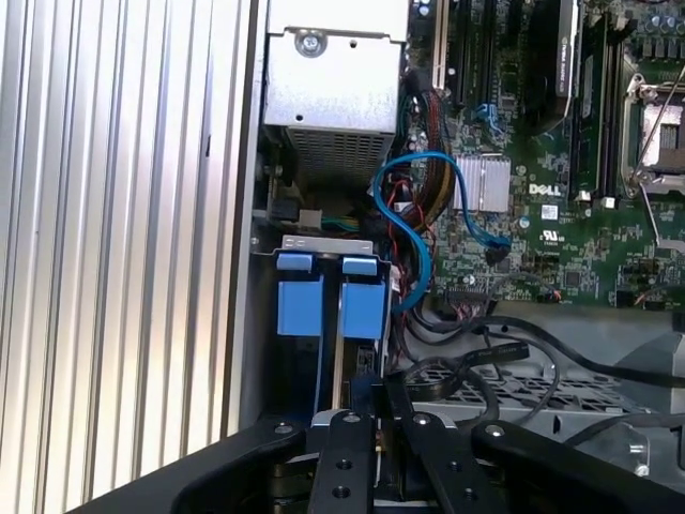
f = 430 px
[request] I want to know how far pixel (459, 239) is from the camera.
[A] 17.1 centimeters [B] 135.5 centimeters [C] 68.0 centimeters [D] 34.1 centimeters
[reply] [D]
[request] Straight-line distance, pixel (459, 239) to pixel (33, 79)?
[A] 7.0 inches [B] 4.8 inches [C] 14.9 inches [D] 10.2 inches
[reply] [C]
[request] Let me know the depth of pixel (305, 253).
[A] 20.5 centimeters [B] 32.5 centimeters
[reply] [A]
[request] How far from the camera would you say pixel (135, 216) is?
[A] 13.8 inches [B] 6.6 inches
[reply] [A]
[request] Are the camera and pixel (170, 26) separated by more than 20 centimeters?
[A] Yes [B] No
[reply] [A]
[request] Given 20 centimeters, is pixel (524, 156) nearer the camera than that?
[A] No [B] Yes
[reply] [A]
